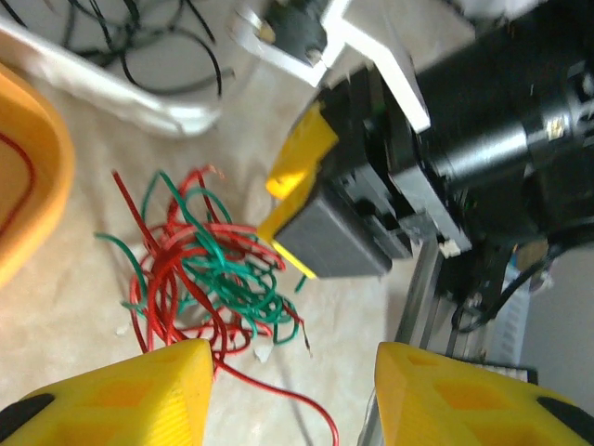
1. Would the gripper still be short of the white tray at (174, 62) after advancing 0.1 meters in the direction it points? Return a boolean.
true
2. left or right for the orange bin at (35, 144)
left
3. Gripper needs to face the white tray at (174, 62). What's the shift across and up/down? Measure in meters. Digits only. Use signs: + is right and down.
-0.095, -0.062
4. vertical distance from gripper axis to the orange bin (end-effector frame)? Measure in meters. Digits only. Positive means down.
-0.019
